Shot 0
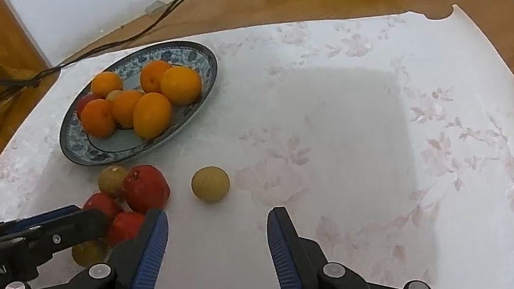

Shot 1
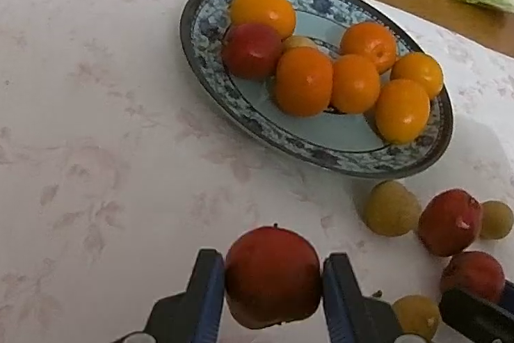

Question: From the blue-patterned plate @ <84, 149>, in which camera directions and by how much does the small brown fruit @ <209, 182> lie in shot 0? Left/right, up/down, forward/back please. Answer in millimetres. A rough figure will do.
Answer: Right: 122 millimetres, then down: 17 millimetres, then back: 78 millimetres.

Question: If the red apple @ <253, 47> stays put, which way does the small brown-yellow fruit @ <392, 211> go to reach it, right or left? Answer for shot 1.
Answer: Left.

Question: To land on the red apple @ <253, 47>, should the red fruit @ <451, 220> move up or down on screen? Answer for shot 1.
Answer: Up.

